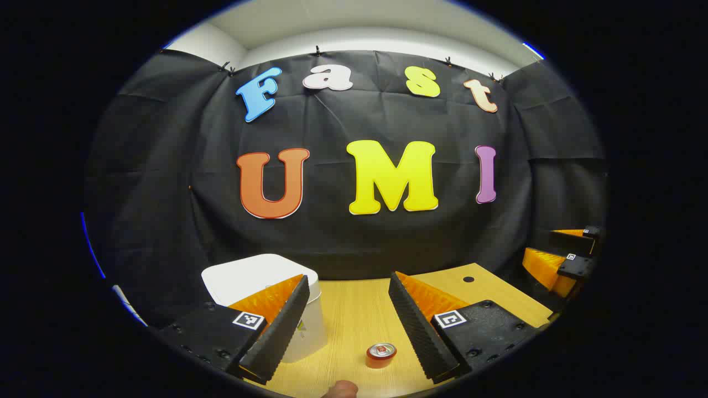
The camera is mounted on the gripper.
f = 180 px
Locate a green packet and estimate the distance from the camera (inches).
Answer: not in this picture
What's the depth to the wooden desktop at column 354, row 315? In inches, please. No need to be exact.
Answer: approximately 18 in
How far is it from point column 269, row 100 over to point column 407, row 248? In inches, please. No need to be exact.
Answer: approximately 36 in
